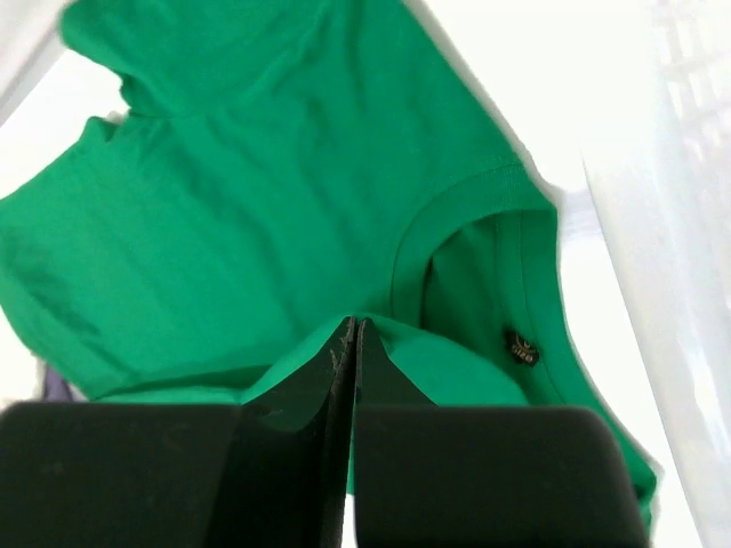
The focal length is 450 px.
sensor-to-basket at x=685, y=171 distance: 15.4 cm.
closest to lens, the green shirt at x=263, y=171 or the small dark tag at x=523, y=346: The small dark tag.
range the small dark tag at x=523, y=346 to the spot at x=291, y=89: 17.7 cm.
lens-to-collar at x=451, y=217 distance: 21.3 cm.
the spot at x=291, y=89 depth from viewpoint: 23.8 cm.
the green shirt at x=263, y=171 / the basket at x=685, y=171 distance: 21.1 cm.
